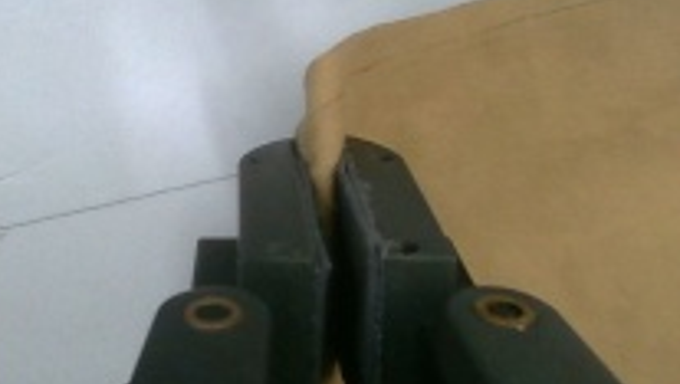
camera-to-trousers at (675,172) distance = 117 mm
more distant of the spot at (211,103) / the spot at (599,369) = The spot at (211,103)
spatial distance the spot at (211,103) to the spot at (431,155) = 44 mm
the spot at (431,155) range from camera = 116 mm
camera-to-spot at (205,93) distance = 135 mm
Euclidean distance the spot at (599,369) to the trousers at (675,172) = 61 mm
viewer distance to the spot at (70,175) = 126 mm
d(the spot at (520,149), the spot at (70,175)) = 78 mm
